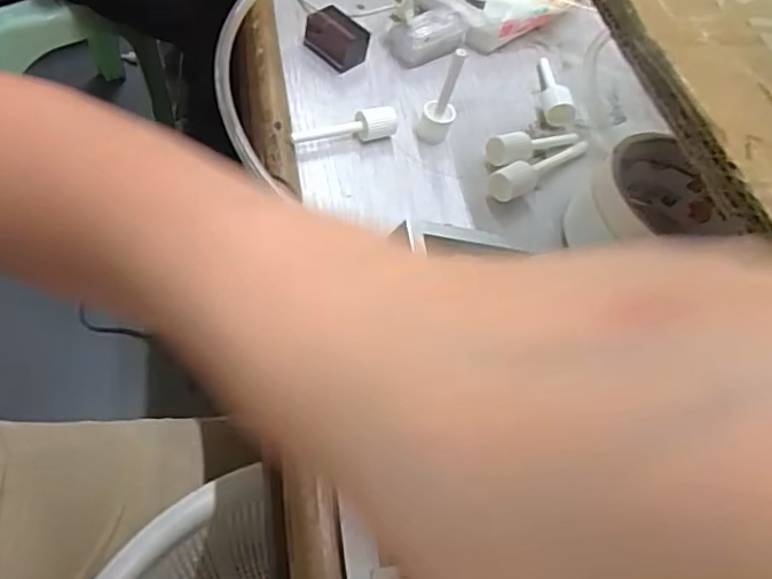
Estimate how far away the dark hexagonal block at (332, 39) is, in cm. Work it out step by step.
Opposite edges: (307, 15), (364, 61)
Actual size ≈ 4.8 cm
Apparent size = sqrt((364 - 307)^2 + (61 - 15)^2) = 73 px
Focal length ≈ 650 px
Distance from the camera = focal length * actual size / apparent size = 650 * 4.8 / 73 = 42.7 cm
